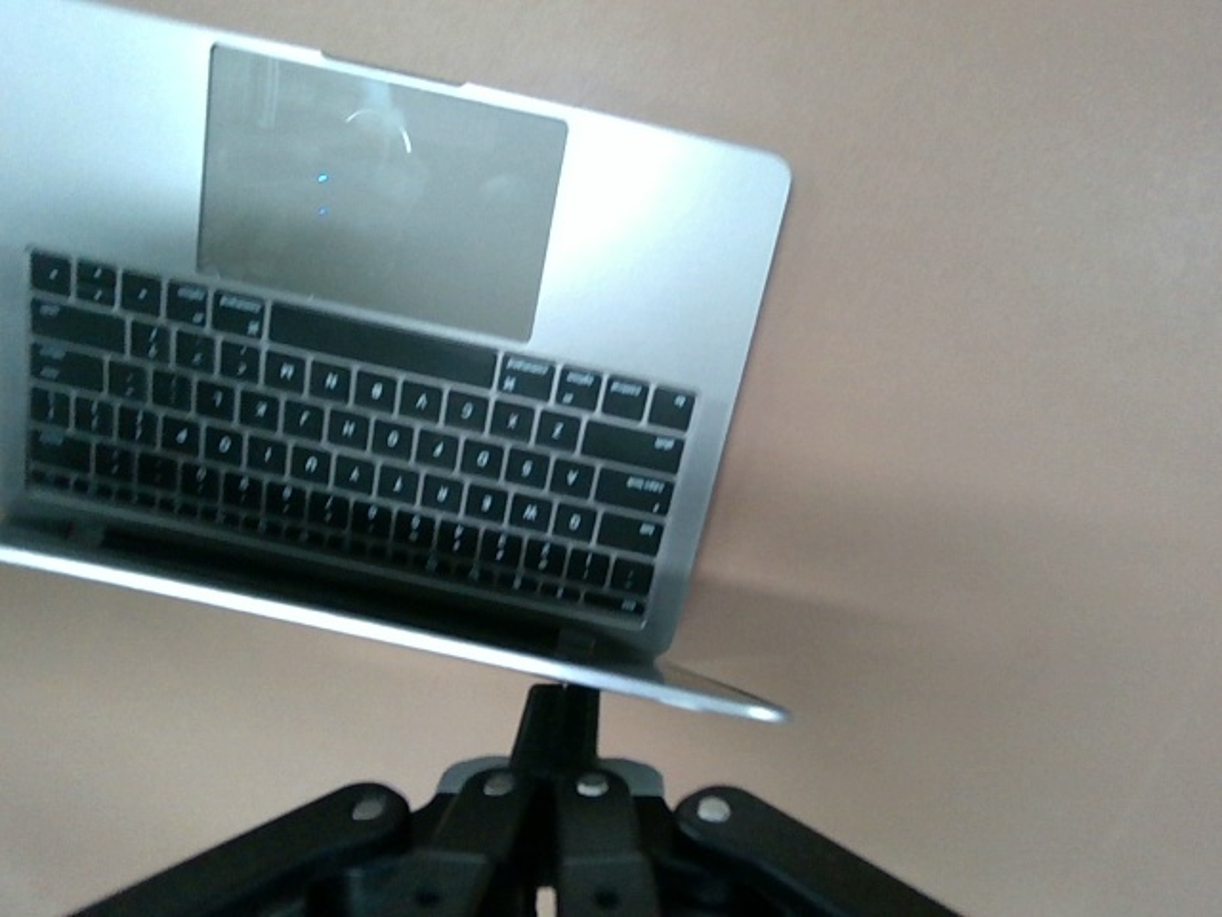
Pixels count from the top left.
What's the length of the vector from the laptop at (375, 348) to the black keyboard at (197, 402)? 8.0 centimetres
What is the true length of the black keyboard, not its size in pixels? 27.1 centimetres
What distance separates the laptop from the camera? 29.3 centimetres
